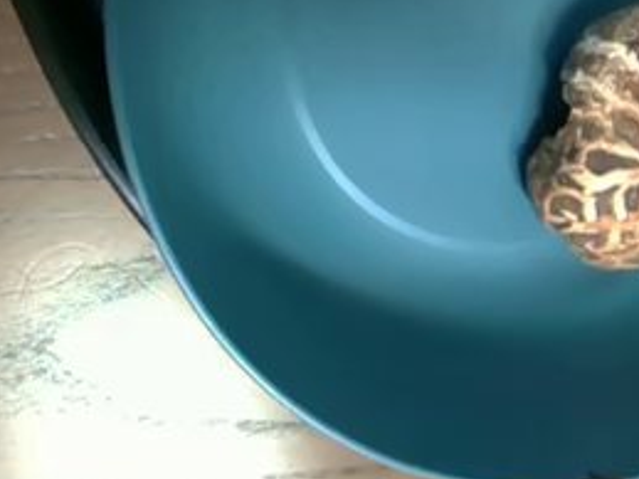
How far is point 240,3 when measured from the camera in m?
0.18

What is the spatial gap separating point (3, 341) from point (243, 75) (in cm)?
9.2

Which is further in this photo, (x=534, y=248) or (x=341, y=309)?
(x=534, y=248)

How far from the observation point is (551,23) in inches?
8.16

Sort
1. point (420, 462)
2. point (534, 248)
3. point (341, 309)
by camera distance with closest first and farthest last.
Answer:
point (420, 462), point (341, 309), point (534, 248)

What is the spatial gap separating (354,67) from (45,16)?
0.07 meters

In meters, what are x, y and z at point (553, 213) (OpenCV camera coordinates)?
(0.055, -0.006, 0.204)

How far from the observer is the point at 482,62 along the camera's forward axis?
0.20 metres

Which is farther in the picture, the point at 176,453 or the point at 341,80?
the point at 176,453

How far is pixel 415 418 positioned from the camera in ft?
0.62

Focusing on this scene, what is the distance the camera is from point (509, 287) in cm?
22.0

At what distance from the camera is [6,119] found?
18.4cm

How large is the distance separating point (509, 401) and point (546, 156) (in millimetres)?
60

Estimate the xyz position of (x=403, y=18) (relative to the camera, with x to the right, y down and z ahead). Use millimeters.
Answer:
(19, -53, 197)

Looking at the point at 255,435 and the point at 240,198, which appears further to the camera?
the point at 255,435

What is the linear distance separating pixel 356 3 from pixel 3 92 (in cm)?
8.7

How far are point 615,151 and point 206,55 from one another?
95 millimetres

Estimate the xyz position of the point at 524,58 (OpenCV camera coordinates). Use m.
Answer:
(0.049, -0.045, 0.208)

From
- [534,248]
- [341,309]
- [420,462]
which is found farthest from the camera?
[534,248]

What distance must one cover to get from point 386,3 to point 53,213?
95 millimetres

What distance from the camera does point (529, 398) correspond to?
0.671ft

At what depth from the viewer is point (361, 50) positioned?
196 millimetres

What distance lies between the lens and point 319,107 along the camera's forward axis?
0.20 meters
